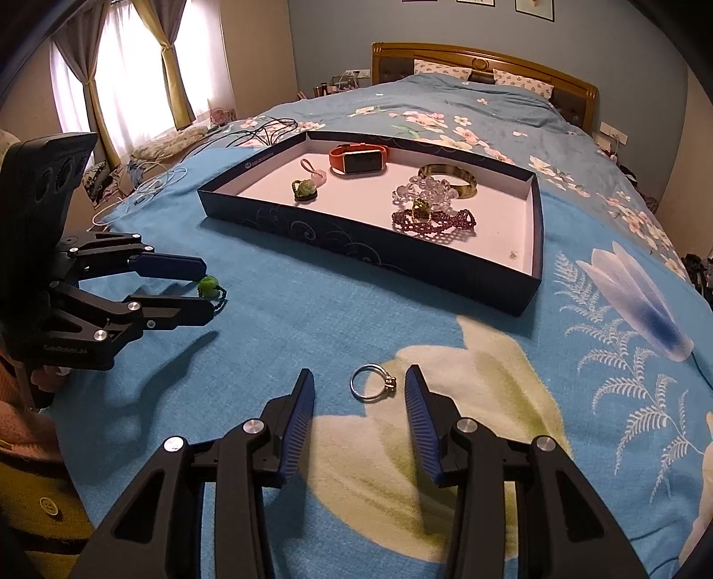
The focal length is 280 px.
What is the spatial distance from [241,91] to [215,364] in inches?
105.30

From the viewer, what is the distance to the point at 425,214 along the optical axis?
20.8 centimetres

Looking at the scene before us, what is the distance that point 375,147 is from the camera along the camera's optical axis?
0.943ft

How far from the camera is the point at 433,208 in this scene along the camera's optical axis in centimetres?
21.6

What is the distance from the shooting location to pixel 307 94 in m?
2.186

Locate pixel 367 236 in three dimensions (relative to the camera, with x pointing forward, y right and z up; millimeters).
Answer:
(162, 6, 43)

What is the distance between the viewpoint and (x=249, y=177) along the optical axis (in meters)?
0.273

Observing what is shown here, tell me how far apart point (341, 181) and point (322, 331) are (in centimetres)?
18.2

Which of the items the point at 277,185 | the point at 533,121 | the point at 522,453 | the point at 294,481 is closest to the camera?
the point at 522,453

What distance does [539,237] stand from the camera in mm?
152

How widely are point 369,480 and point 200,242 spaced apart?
0.229 meters

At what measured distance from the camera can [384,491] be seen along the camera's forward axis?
95 millimetres

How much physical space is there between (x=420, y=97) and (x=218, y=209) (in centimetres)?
108.4

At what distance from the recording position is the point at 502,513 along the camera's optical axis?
43mm

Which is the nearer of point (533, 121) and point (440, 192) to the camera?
point (440, 192)

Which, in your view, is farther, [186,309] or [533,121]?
[533,121]

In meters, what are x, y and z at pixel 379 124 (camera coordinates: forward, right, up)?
(0.533, 0.049, 0.427)

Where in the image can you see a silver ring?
[373,382]
